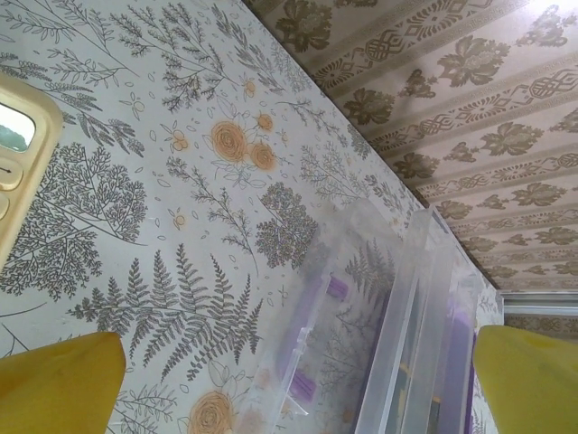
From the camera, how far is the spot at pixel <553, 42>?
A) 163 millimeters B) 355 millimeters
B) 355 millimeters
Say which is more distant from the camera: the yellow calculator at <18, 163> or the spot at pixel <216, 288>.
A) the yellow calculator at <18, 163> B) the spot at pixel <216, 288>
B) the spot at pixel <216, 288>
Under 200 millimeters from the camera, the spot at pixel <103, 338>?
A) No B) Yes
B) Yes
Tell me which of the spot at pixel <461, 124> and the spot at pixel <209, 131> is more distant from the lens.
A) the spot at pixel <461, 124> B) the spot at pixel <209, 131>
A) the spot at pixel <461, 124>
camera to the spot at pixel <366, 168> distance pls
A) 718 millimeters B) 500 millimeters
B) 500 millimeters
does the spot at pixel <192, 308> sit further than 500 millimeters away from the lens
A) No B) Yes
A) No
